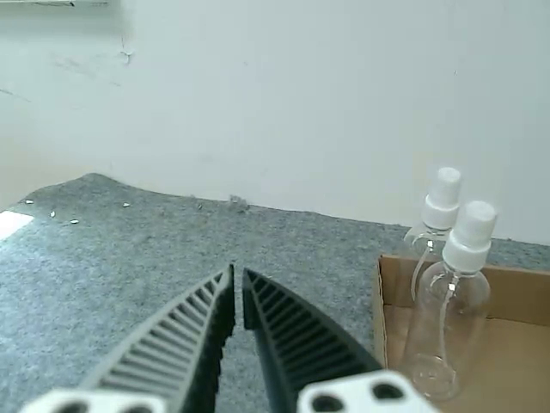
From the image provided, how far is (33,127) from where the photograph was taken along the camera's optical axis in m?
0.580

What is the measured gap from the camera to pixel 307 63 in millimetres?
435

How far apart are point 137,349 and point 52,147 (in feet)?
1.956

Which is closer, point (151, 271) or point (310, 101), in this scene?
point (151, 271)

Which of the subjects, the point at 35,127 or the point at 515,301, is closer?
the point at 515,301

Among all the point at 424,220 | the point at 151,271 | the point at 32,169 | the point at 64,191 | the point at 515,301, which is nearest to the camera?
the point at 424,220

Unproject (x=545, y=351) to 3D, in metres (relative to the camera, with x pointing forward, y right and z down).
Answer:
(0.310, 0.218, 0.115)

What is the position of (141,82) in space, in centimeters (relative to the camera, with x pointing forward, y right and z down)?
(50.0, -17.0, -16.2)

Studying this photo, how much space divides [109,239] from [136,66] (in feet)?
0.719

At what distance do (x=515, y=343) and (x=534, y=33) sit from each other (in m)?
0.285

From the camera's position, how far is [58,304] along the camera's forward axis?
362 mm

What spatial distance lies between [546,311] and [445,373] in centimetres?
11.9

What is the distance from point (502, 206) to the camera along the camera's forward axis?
449mm

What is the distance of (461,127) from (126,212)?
16.54 inches

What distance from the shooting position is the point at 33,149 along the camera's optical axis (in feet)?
1.964

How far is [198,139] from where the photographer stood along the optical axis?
0.516 m

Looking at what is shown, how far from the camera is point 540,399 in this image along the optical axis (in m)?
0.272

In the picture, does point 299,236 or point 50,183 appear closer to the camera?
point 299,236

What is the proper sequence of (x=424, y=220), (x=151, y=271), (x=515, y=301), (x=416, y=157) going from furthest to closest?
(x=416, y=157), (x=151, y=271), (x=515, y=301), (x=424, y=220)

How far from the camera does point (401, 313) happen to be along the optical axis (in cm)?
34.8

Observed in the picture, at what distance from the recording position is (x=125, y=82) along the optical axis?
506mm

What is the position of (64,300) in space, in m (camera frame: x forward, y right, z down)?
(0.365, -0.197, 0.087)

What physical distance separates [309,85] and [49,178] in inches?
17.42
